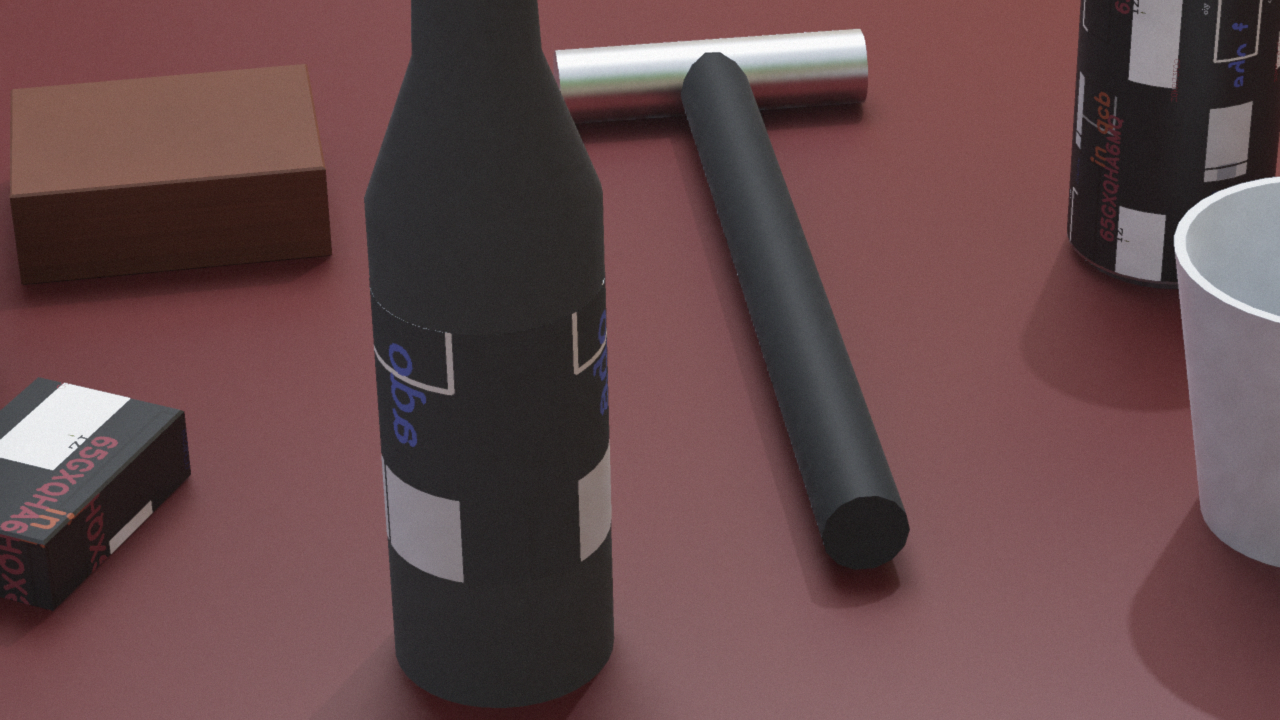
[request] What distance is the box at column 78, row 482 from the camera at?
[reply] 90 centimetres
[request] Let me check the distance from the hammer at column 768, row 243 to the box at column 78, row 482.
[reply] 24 centimetres
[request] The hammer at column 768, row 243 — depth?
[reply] 101 centimetres
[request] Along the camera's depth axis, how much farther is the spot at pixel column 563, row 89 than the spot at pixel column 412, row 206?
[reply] 34 centimetres
